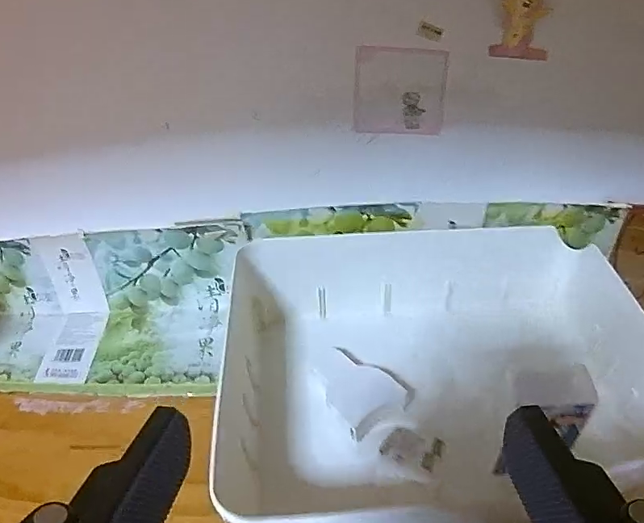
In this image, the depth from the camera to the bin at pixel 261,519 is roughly 21.8 centimeters.
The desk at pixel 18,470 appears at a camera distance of 32.1 centimeters.
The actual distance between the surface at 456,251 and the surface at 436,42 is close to 17.8 centimeters.
